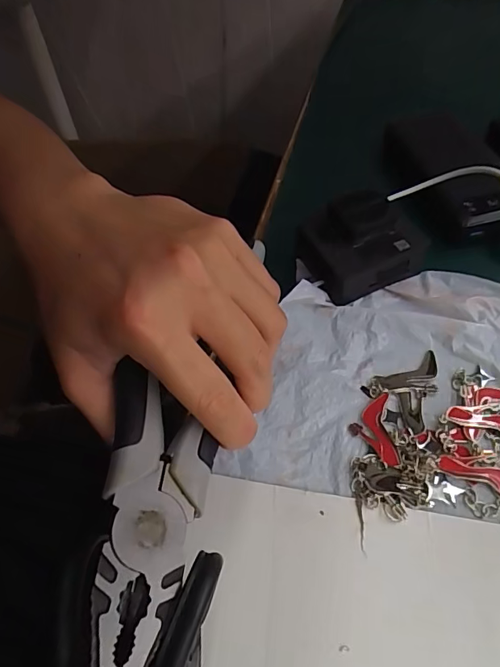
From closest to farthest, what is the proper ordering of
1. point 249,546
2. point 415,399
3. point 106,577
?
1. point 106,577
2. point 249,546
3. point 415,399

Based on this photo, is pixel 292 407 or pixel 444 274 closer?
pixel 292 407

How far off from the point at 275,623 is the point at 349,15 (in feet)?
2.790

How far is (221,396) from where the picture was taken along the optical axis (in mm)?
166

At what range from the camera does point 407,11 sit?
71.8 centimetres

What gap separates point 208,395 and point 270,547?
0.122 meters

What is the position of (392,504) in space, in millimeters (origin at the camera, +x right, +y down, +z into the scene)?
(79, 95, 249)

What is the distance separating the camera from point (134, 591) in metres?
0.147

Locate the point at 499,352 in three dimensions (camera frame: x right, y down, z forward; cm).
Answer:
(16.6, 1.3, 29.9)

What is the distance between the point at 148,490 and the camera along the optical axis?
0.531ft

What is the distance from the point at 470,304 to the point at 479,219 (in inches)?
3.25

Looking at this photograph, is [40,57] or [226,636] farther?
[40,57]

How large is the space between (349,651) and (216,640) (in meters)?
0.064

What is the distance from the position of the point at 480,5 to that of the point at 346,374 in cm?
67.6

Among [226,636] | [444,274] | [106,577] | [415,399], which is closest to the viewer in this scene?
[106,577]

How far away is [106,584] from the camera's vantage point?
14.4cm

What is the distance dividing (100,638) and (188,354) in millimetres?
93

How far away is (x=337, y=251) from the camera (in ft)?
1.055

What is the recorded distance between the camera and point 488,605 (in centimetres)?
22.1

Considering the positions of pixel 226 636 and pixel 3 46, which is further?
pixel 3 46

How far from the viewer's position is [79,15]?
35.47 inches

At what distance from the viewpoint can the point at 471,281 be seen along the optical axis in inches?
12.93

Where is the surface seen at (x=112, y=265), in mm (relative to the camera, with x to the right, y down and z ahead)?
(-50, -25, 164)
